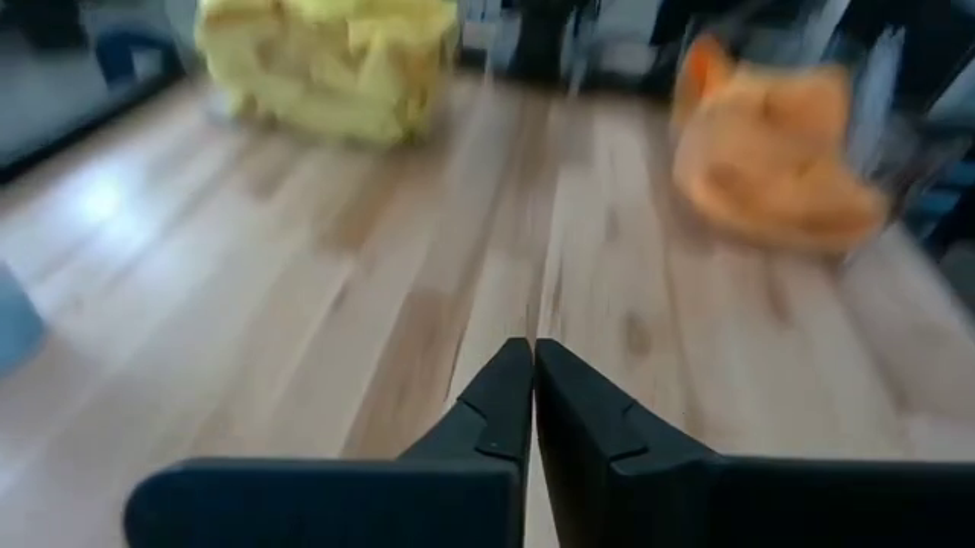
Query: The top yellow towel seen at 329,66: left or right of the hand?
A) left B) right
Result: A)
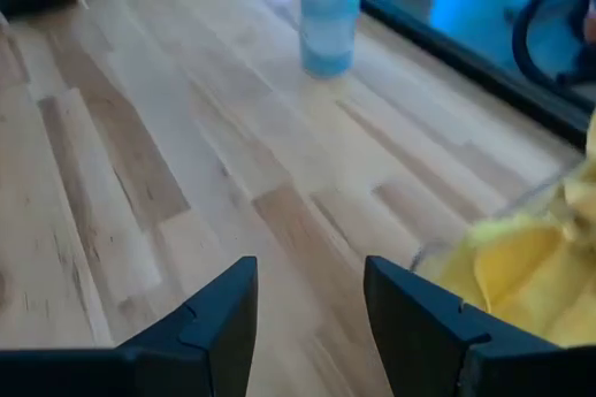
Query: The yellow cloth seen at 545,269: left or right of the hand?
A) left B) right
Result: B)
